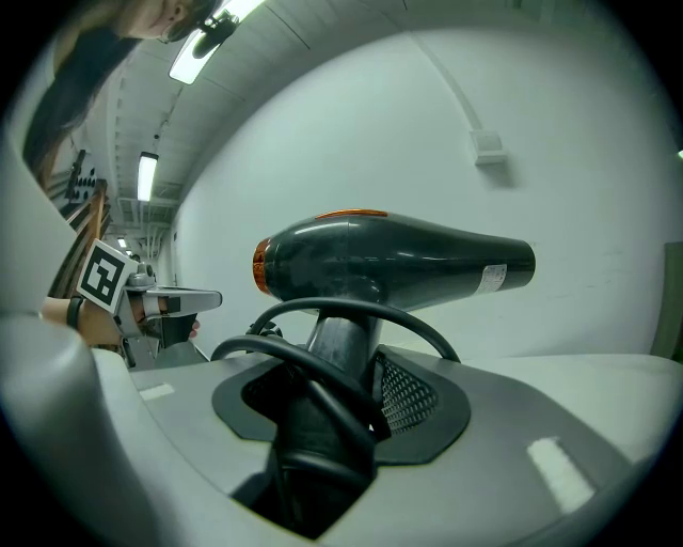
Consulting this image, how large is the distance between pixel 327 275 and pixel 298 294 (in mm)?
25

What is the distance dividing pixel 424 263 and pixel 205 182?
1987mm

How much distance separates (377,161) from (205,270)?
1.57 m

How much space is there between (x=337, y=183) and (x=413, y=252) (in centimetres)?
49.4

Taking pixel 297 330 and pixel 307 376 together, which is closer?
pixel 307 376

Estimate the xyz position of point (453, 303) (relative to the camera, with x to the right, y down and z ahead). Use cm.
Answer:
(28.7, 8.9, 36.7)

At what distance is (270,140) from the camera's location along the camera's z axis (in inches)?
26.48

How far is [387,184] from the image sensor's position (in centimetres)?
42.6

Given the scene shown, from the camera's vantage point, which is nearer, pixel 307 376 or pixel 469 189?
pixel 307 376

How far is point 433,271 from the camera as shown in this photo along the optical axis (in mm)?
99

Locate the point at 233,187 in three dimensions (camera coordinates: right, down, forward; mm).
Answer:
(-714, -536, 868)

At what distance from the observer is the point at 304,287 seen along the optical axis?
108mm

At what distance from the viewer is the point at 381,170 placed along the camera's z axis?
1.411ft

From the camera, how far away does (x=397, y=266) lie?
10.0 centimetres

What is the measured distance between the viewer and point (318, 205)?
54.5 centimetres

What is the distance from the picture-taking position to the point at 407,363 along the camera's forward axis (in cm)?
7.6

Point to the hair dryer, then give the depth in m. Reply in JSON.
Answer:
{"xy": [395, 263], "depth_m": 0.100}

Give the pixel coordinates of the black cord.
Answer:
(322,305)
